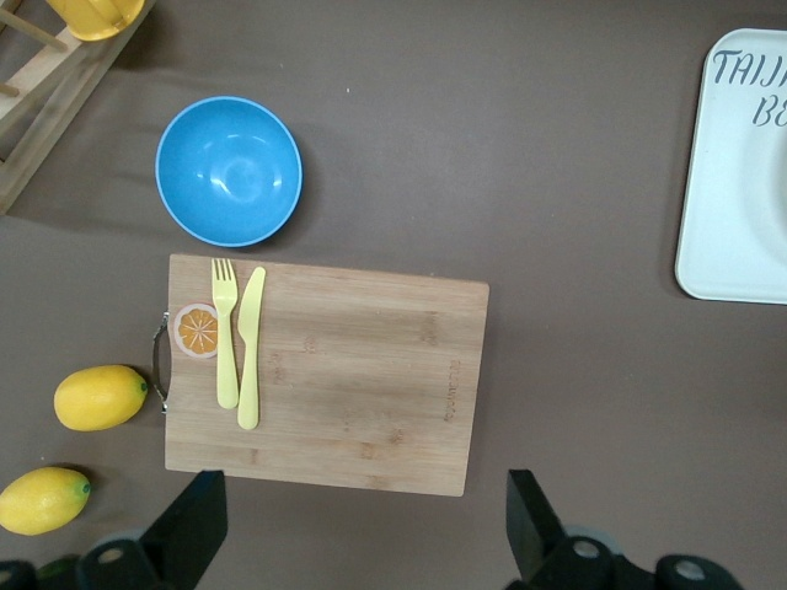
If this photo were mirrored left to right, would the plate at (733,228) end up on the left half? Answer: yes
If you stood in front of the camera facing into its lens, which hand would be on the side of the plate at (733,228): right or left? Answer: left
